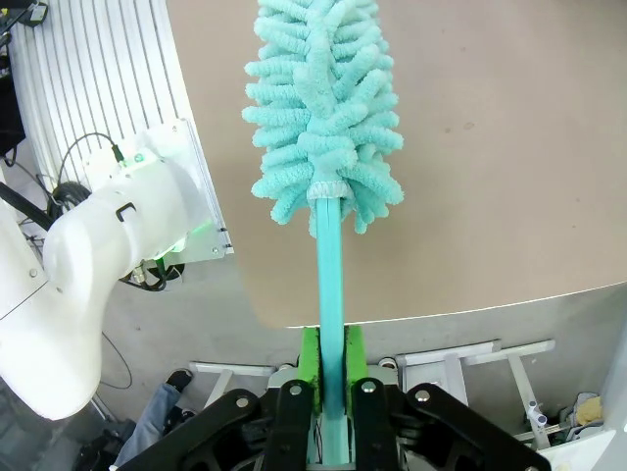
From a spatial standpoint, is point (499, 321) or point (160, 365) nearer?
point (499, 321)

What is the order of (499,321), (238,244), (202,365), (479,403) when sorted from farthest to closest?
1. (202,365)
2. (479,403)
3. (499,321)
4. (238,244)

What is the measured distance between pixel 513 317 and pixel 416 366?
19.31 inches

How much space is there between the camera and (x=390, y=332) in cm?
147.9

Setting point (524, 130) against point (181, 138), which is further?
point (181, 138)

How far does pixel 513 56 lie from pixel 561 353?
1716mm

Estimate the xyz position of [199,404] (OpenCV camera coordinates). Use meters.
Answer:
(-0.714, 1.014, 1.997)

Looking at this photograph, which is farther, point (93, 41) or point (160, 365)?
point (160, 365)

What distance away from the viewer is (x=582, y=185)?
1.033ft

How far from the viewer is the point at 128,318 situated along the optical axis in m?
1.855

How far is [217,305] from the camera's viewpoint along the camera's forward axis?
165.9 cm

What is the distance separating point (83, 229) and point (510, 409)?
2047 mm

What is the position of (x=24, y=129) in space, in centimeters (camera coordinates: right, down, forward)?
(-62.7, -25.0, 55.3)

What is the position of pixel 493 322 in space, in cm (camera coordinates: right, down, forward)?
(79.3, 34.3, 138.4)

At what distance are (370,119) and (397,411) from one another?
0.103 m

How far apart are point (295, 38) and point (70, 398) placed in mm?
343

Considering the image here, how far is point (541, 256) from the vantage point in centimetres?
36.0

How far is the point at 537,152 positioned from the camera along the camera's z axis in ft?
1.026

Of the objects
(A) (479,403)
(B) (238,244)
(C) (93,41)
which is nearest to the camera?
(B) (238,244)

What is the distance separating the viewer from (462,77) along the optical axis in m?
0.297

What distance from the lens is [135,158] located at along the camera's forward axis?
49.4 cm

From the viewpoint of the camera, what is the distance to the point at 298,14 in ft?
0.417

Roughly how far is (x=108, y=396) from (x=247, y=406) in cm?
305.1
